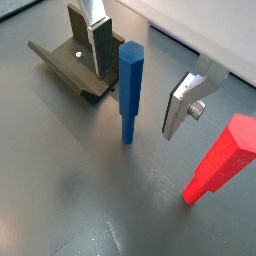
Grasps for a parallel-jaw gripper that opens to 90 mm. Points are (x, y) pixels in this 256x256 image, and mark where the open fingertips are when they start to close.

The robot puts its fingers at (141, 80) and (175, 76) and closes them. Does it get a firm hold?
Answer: No

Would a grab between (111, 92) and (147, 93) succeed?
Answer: Yes

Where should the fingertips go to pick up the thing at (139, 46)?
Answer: [[107, 85], [152, 89]]

